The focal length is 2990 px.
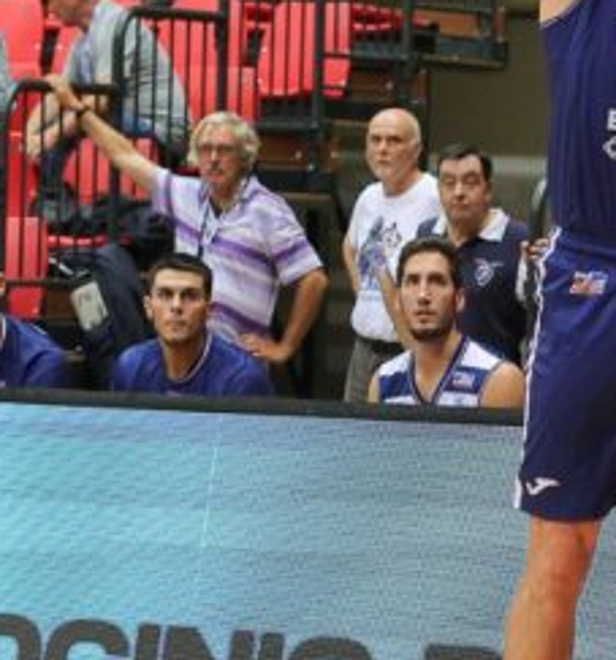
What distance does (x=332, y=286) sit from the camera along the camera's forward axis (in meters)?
14.5

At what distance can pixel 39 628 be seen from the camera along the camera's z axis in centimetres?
960

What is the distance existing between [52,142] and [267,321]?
178 centimetres

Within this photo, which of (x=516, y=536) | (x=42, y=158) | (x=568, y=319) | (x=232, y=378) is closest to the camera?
(x=568, y=319)

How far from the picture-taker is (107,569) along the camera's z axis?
31.2 ft

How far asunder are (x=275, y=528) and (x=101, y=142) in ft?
13.1

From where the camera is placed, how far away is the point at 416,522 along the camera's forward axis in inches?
355

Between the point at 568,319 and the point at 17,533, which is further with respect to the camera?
the point at 17,533

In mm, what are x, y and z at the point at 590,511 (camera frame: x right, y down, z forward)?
(626, 403, 6618)

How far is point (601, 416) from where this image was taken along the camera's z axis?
21.5ft

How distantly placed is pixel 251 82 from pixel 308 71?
1.16 feet

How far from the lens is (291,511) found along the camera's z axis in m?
9.19

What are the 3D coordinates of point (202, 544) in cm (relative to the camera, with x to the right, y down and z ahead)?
(-33, 67, 933)

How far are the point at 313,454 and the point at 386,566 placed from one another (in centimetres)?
43

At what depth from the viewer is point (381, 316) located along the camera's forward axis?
12095 millimetres

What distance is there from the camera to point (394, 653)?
8984mm

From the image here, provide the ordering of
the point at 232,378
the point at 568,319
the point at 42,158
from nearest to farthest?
the point at 568,319, the point at 232,378, the point at 42,158

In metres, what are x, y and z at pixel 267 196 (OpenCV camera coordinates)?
(-0.17, -0.55, 12.32)

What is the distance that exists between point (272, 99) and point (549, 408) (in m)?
8.05

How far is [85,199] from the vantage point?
14043 mm

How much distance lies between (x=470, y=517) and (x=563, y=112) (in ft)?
8.37

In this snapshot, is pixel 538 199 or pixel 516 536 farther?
pixel 538 199

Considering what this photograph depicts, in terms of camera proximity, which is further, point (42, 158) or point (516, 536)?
point (42, 158)
